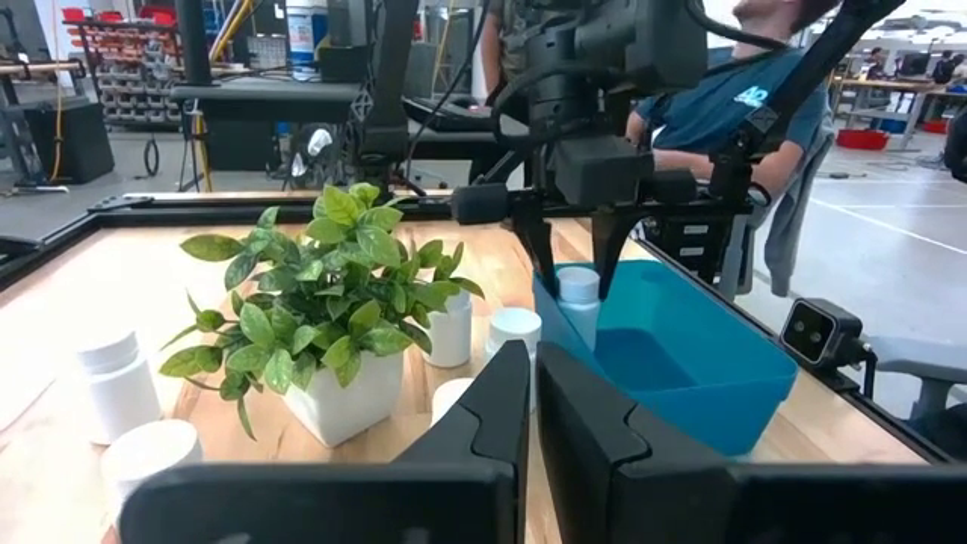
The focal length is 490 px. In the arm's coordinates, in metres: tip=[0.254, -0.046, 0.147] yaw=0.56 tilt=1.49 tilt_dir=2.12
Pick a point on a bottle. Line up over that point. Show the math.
Bottle: at (579, 287)
Spot straight below the gripper: below the picture
Error right in the picture ≈ 0.069 m
Error up in the picture ≈ 0.267 m
Picture right, in the arm's axes = (cos(yaw), sin(yaw)) = (cos(0.56), sin(0.56)) = (0.847, 0.531)
Picture up, in the arm's axes = (-sin(yaw), cos(yaw)) = (-0.531, 0.847)
Move = error right × picture right + error up × picture up = 0.069 × (0.847, 0.531) + 0.267 × (-0.531, 0.847) = (-0.083, 0.263) m
Target = tip + move = (0.254, -0.046) + (-0.083, 0.263) = (0.171, 0.217) m
Length of the move = √((-0.083)² + 0.263²) = 0.276 m
Lined up to begin with (within 0.02 m)? 0.276 ≥ 0.02, so no
